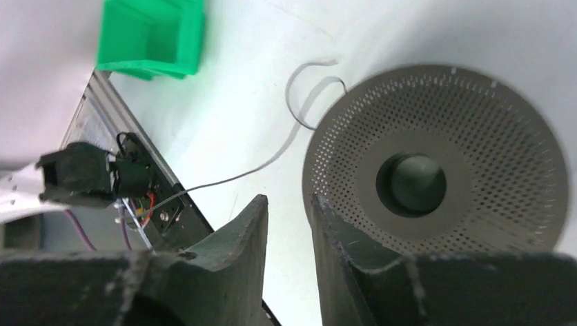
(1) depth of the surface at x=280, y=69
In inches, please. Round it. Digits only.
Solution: 15
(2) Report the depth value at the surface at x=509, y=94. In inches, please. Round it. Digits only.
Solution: 8
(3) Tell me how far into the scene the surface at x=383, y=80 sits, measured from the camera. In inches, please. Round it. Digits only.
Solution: 10
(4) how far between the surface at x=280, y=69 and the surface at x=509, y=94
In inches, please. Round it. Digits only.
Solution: 10
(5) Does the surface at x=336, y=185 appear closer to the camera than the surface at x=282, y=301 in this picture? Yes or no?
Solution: yes
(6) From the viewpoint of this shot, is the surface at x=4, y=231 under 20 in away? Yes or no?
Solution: no
